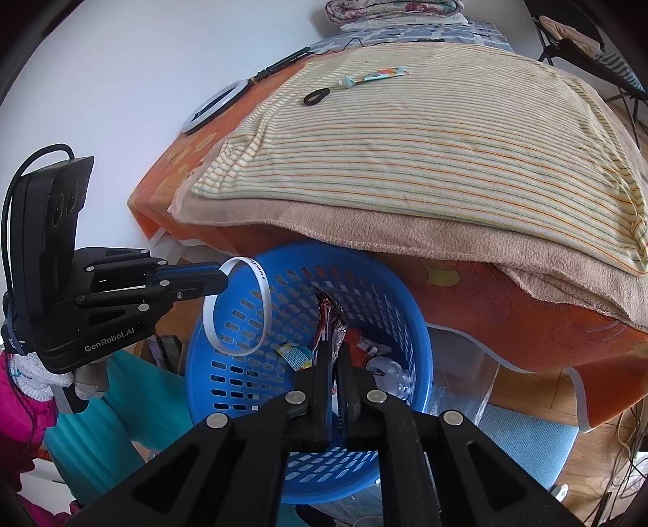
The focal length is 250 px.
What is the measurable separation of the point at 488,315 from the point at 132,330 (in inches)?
10.09

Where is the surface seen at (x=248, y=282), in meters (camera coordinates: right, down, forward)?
(-0.091, 0.001, 0.283)

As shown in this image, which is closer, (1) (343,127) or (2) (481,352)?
(1) (343,127)

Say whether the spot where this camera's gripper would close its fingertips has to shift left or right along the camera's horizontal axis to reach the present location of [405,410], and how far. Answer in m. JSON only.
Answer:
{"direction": "right", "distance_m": 0.025}

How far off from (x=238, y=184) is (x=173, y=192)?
0.754ft

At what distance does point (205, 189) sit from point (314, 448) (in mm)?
295

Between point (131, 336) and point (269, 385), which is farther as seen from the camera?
point (269, 385)

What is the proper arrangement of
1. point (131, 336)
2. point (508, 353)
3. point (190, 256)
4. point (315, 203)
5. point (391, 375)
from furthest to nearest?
point (190, 256) → point (391, 375) → point (508, 353) → point (315, 203) → point (131, 336)

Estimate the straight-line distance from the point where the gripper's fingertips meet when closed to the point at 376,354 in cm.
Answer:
27.3

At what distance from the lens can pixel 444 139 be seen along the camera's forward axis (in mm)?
172

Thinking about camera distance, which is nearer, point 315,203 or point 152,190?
point 315,203

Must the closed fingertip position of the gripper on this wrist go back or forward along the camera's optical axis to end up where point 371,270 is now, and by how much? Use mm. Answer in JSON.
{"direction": "forward", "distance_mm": 83}

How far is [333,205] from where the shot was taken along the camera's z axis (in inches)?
7.19

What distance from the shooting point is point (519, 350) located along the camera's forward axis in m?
0.196

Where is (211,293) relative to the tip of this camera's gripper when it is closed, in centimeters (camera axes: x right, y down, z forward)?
(-8.3, -2.8, 3.6)

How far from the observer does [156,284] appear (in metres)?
0.135

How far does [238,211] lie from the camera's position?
0.230 m

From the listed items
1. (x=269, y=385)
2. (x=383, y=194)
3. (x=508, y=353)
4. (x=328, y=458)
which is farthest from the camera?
(x=269, y=385)

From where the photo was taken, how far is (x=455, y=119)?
0.176 m

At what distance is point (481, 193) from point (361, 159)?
0.103 metres

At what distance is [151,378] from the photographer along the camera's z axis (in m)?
0.300

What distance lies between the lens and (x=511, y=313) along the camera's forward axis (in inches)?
6.09

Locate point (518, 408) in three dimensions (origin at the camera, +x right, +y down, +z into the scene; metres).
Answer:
(0.319, 0.209, 0.280)

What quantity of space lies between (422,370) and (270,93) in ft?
1.942

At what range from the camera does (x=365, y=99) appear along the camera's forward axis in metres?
0.240

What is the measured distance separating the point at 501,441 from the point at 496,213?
1.233 ft

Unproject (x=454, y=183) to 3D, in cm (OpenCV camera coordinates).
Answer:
(9.2, -7.0, 15.1)
